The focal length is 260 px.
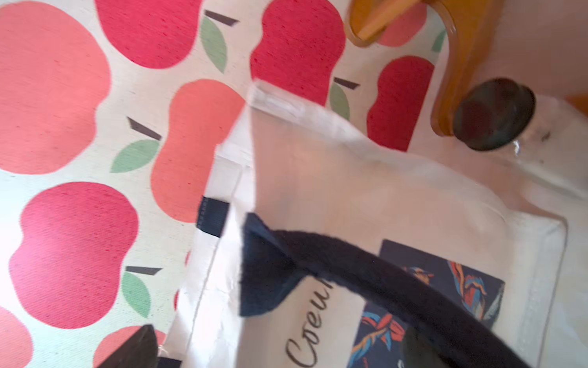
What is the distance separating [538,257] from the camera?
0.220 metres

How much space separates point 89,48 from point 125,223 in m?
0.215

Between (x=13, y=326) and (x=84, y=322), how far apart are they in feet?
0.264

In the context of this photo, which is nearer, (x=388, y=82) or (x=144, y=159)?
(x=144, y=159)

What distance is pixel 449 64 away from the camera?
0.333 m

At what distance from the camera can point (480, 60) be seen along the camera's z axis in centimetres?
32.2

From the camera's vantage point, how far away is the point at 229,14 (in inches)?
14.57

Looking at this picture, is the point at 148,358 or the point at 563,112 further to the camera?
the point at 563,112

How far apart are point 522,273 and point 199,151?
369 mm

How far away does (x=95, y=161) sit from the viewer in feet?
1.086

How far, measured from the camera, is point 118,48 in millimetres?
332

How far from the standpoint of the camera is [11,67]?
29.7 cm

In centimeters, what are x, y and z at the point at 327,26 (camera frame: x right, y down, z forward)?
(5.0, -22.5, 41.6)

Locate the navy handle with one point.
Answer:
(367,273)

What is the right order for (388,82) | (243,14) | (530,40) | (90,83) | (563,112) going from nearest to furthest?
(563,112) < (530,40) < (90,83) < (243,14) < (388,82)

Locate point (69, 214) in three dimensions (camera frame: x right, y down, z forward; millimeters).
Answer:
(-296, 37, 325)

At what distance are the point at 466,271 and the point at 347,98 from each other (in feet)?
0.997

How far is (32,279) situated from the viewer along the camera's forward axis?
316mm
